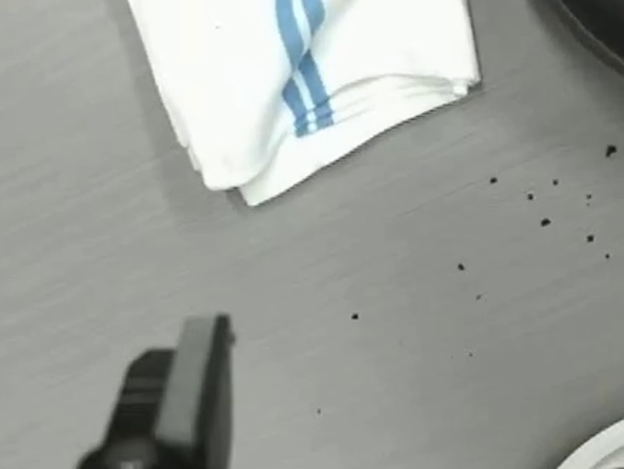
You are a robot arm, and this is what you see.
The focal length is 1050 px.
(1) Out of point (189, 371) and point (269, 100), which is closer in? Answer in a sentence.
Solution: Point (189, 371) is nearer the lens.
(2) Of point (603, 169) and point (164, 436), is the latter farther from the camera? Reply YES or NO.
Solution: NO.
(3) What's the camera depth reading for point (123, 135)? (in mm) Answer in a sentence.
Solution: Point (123, 135) sits about 567mm away.
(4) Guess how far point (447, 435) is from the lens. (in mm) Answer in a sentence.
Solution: It's about 638mm away.
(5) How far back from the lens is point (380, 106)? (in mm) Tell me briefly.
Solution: Roughly 545mm from the viewpoint.
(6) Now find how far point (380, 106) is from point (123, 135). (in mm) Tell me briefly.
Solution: Straight line: 140mm.
